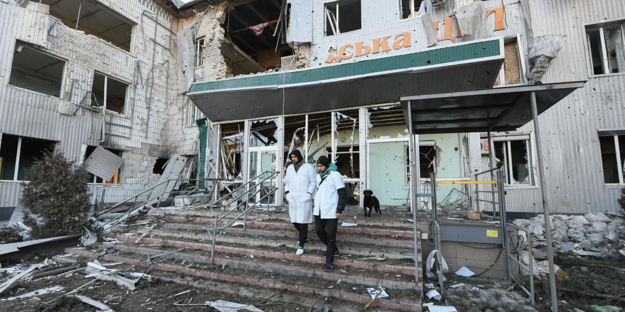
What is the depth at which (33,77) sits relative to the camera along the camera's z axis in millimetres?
13134

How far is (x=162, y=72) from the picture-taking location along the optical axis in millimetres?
15053

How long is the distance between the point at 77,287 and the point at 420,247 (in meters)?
5.40

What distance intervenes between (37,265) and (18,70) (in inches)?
468

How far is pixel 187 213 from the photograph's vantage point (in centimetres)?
754

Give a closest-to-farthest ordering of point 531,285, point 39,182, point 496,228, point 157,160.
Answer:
point 531,285 → point 496,228 → point 39,182 → point 157,160

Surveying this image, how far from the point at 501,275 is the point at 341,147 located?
5868 millimetres

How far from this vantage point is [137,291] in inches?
169

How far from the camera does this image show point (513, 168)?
993 cm

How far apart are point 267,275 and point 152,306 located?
5.15ft

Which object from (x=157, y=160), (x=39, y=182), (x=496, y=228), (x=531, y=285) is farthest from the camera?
(x=157, y=160)

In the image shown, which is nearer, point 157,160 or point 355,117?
point 355,117

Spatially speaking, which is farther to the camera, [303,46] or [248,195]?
[303,46]

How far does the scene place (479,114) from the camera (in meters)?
5.01

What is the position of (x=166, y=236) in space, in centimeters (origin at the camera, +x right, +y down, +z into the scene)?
(-331, 184, 652)

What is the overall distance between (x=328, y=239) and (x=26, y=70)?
16.3 metres

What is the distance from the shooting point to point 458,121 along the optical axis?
545cm

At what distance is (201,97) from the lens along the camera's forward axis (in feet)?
31.5

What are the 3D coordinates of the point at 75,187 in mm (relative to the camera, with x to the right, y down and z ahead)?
(-5630, 753, 6851)

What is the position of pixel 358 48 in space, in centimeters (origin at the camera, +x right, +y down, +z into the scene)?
(171, -397, 1067)

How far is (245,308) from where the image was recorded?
142 inches

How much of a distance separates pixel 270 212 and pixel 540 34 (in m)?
10.5

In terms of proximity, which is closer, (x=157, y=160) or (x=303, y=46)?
(x=303, y=46)
